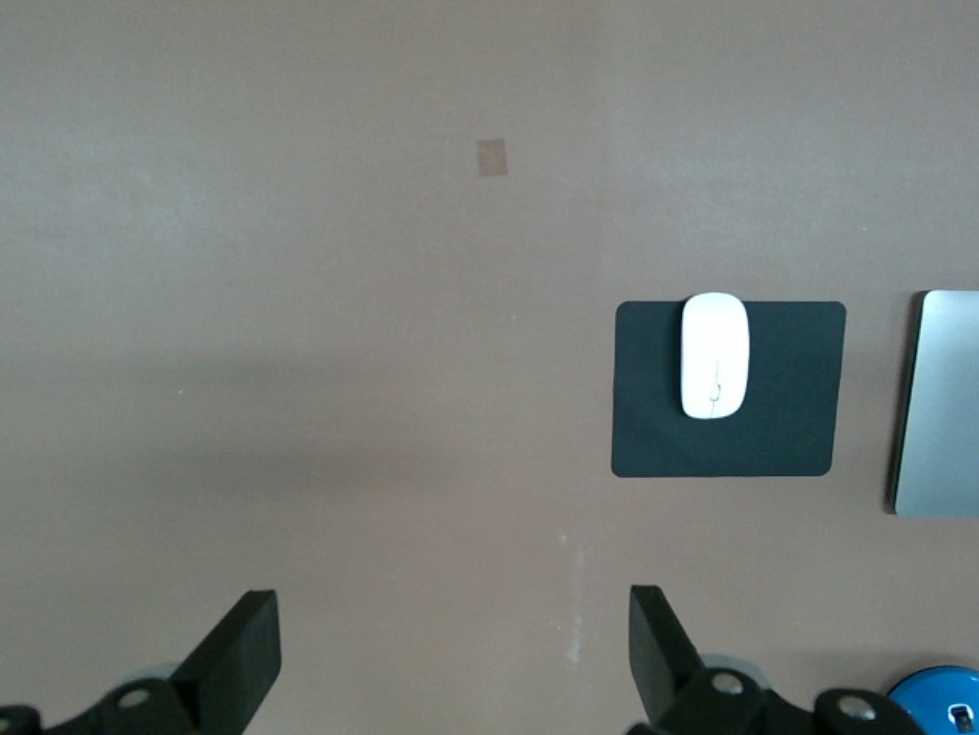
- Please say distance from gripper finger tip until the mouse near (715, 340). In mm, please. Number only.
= 411
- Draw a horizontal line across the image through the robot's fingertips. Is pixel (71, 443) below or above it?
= above
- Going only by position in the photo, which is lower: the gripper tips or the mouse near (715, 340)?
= the gripper tips
